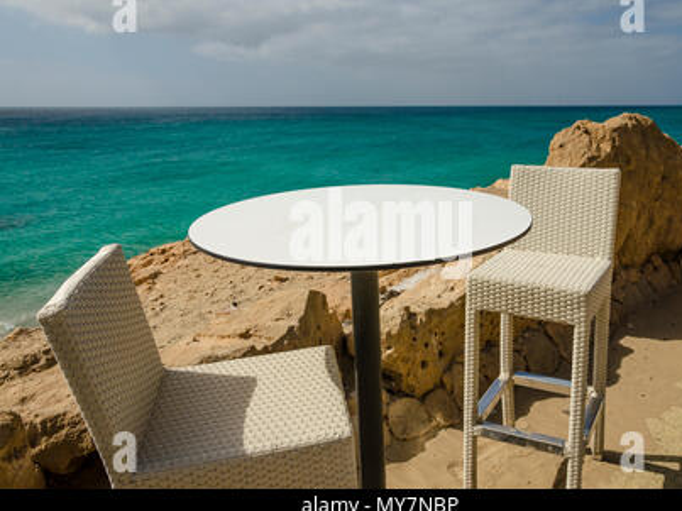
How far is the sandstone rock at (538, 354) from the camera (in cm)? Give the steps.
Opposite edges: (540, 330), (540, 373)
Physical span ≈ 25.6 cm
Span in pixels = 373 − 330 = 43 px
Focal length ≈ 500 px
Distance from the camera = focal length × physical span ÷ span in pixels = 500 × 25.6 ÷ 43 = 297.7 cm
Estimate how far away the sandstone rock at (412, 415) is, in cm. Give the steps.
Opposite edges: (387, 419), (432, 419)
Physical span ≈ 21.5 cm
Span in pixels = 432 − 387 = 45 px
Distance from the camera = focal length × physical span ÷ span in pixels = 500 × 21.5 ÷ 45 = 238.9 cm
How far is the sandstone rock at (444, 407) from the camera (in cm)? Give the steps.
Opposite edges: (433, 390), (453, 426)
Physical span ≈ 20.8 cm
Span in pixels = √((453 − 433)² + (426 − 390)²) = 41 px
Distance from the camera = focal length × physical span ÷ span in pixels = 500 × 20.8 ÷ 41 = 253.7 cm
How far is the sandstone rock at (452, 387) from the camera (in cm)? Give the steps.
Opposite edges: (459, 362), (459, 409)
Physical span ≈ 24.8 cm
Span in pixels = 409 − 362 = 47 px
Distance from the camera = focal length × physical span ÷ span in pixels = 500 × 24.8 ÷ 47 = 263.8 cm
